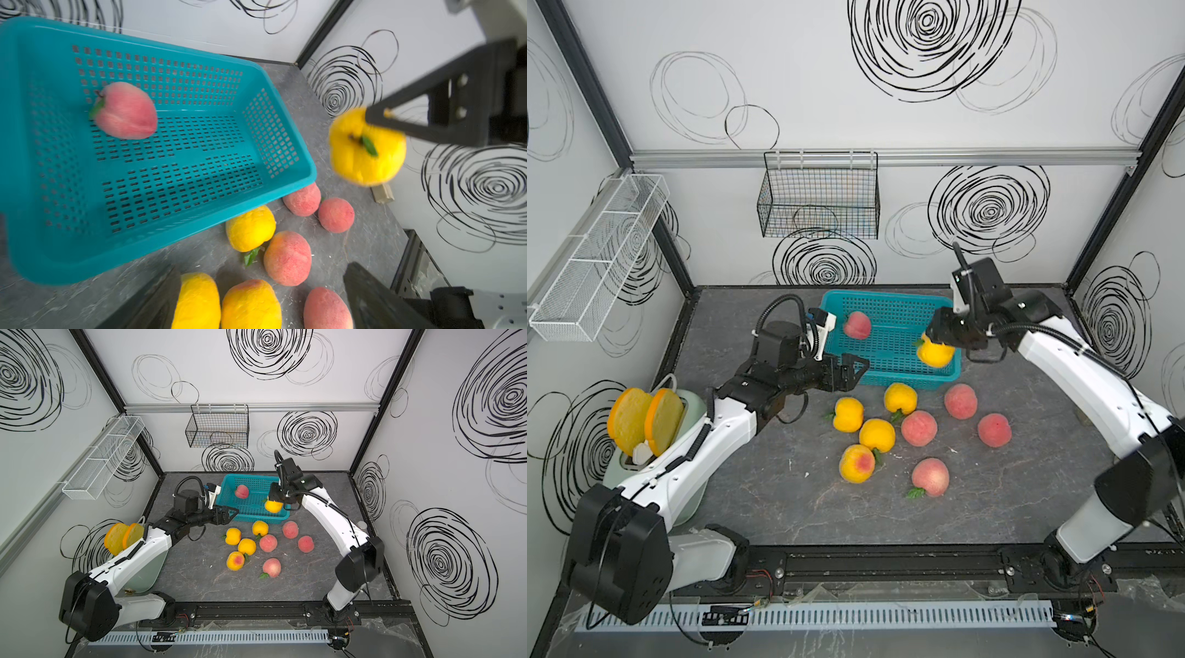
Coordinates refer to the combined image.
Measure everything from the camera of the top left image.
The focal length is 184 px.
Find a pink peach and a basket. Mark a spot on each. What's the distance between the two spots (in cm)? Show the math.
Pink peach: at (125, 111), depth ≈ 24.5 cm
Basket: at (170, 171), depth ≈ 30.3 cm
Gap in the image plane ≈ 8.3 cm
Depth gap = 30.3 - 24.5 = 5.8 cm
Distance = √(gap in the image plane² + depth gap²) = √(8.3² + 5.8²) = 10.1 cm
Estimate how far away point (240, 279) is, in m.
0.290
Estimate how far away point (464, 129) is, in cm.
13.6
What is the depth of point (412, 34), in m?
0.532
